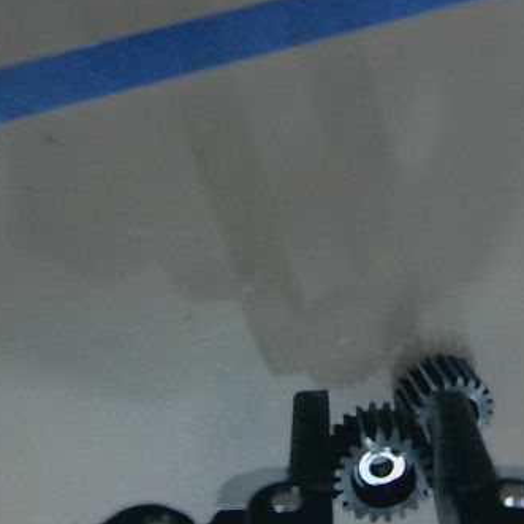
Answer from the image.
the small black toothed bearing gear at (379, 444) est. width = 1.6cm.
